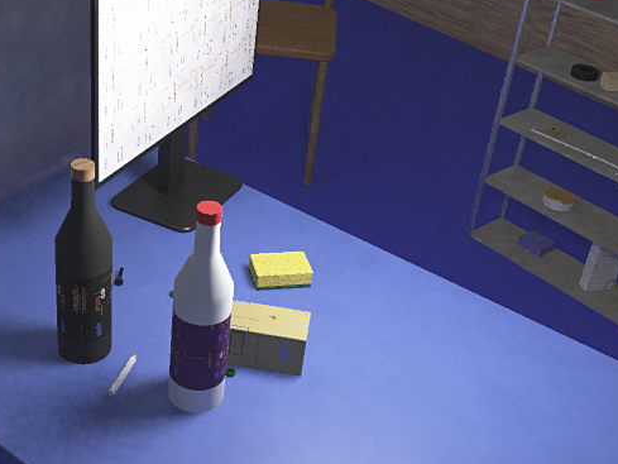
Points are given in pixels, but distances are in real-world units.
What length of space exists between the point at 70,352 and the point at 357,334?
43.0 centimetres

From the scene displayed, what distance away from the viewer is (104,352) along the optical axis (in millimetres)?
1315

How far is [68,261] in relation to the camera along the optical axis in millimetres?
1211

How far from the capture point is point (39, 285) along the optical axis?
4.730 feet

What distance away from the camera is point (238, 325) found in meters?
1.31

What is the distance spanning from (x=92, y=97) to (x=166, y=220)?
13.05 inches

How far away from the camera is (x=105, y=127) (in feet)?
4.57

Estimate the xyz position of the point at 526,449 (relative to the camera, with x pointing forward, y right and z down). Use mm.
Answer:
(1279, 289, 290)

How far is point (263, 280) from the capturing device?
1.49 metres

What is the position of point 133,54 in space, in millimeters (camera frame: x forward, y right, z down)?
(1401, -265, -267)

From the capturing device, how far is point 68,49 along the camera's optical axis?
1.72 metres

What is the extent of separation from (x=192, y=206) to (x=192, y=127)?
132.0 cm

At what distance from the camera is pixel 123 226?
1604 millimetres

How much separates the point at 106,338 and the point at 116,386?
0.08 metres

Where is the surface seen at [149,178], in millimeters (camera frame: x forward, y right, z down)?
(1730, -296, -99)

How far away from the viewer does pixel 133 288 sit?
1.46 m
